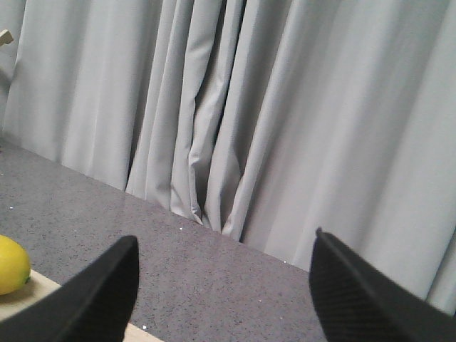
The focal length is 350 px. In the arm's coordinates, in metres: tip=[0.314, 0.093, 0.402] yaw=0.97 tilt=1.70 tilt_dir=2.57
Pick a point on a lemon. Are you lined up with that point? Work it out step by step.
Lemon: at (11, 265)
Where the gripper would land if it went straight down: below the image
Gap right in the image ≈ -0.205 m
Gap up in the image ≈ 0.245 m
Image right, in the arm's axes = (cos(yaw), sin(yaw)) = (cos(0.97), sin(0.97)) = (0.565, 0.825)
Image up, in the arm's axes = (-sin(yaw), cos(yaw)) = (-0.825, 0.565)
Move = gap right * image right + gap up * image up = -0.205 * (0.565, 0.825) + 0.245 * (-0.825, 0.565) = (-0.318, -0.031) m
Goal = tip + move = (0.314, 0.093) + (-0.318, -0.031) = (-0.004, 0.062) m
Distance to move = sqrt((-0.318)^2 + (-0.031)^2) = 0.320 m
Lined up (within 0.02 m)? 0.320 >= 0.02, so no
